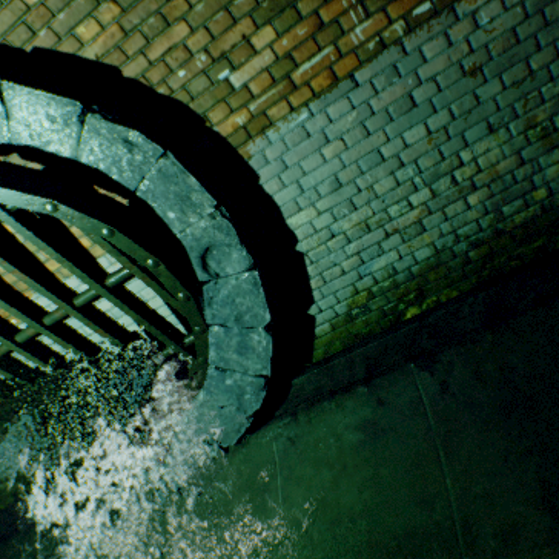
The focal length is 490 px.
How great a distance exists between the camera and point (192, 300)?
3.29 m

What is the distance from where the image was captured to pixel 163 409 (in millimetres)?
4114

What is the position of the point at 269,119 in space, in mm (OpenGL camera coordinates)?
(-45, 972, -2991)

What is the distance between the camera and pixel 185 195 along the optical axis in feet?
9.90

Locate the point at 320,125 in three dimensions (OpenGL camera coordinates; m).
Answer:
(0.26, 0.94, -2.97)

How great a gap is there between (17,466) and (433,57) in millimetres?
4596

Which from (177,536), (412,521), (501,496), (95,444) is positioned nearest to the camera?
(501,496)

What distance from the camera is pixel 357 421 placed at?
3.54m

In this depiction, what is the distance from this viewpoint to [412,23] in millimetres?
2626

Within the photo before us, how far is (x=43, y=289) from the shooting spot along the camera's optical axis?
3.31 metres

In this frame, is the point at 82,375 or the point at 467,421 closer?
the point at 467,421

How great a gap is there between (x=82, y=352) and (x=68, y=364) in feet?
1.07

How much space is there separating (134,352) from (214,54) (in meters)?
2.12

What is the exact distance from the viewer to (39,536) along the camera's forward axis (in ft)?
16.3

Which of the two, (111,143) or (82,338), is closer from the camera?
(111,143)

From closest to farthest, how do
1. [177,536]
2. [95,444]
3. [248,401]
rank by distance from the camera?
[248,401]
[177,536]
[95,444]

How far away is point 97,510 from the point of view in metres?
4.67

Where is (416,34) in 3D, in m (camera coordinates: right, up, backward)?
(0.77, 1.35, -2.65)

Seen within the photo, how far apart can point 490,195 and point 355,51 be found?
1215 mm

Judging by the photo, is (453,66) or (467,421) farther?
(467,421)

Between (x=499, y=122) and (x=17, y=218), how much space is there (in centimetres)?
287

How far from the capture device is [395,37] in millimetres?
2672

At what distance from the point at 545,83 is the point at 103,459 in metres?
4.29
